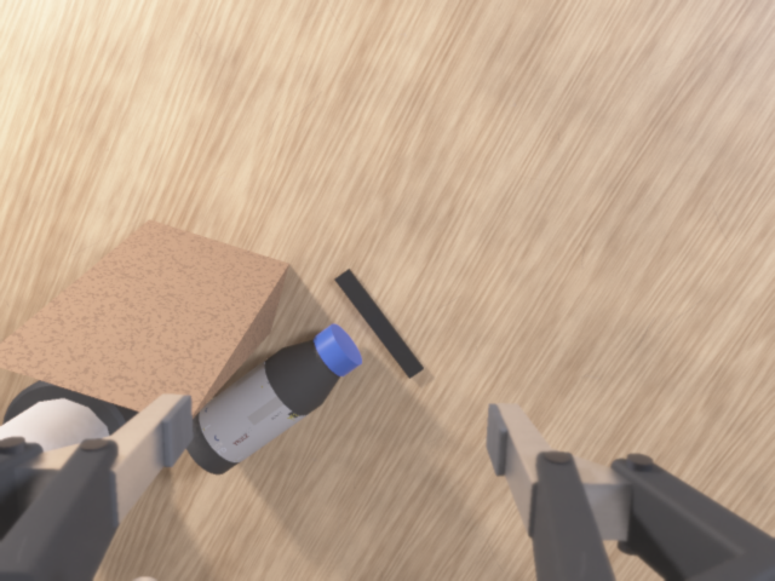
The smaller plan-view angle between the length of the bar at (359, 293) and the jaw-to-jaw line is 52°.
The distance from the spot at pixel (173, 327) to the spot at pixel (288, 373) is 0.076 metres.
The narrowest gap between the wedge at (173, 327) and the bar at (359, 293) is 0.030 metres.
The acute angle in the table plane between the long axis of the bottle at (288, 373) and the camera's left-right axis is 37°.
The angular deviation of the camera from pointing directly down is 13°.
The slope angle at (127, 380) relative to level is 71°.
